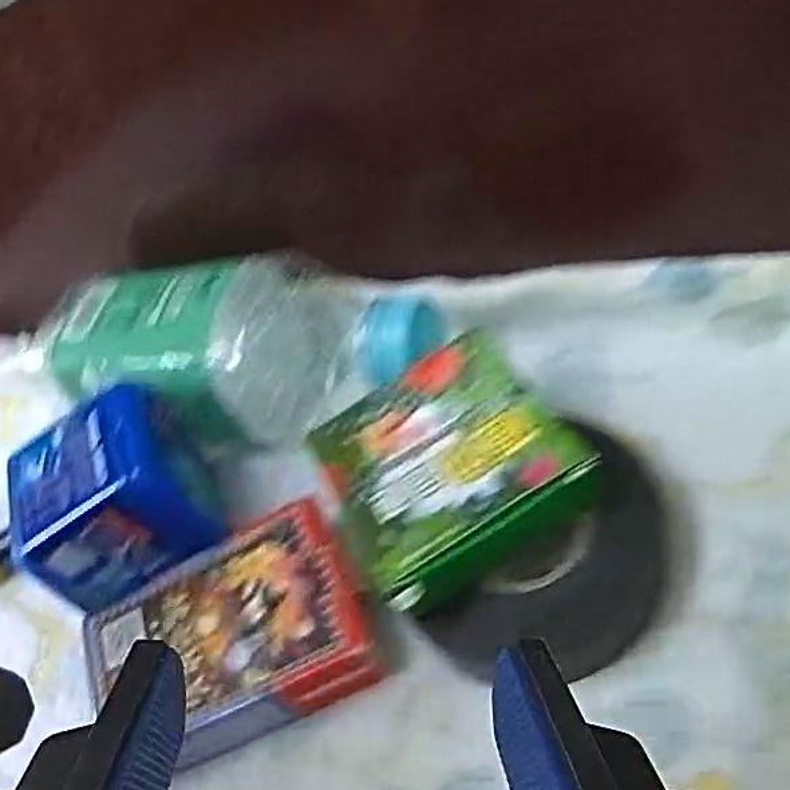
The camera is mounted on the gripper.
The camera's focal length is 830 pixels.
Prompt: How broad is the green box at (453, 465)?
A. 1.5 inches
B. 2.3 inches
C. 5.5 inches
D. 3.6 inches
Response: B.

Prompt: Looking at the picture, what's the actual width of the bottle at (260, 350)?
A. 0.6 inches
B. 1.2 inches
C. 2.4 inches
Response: C.

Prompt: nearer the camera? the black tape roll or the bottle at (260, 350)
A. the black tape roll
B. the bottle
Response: A.

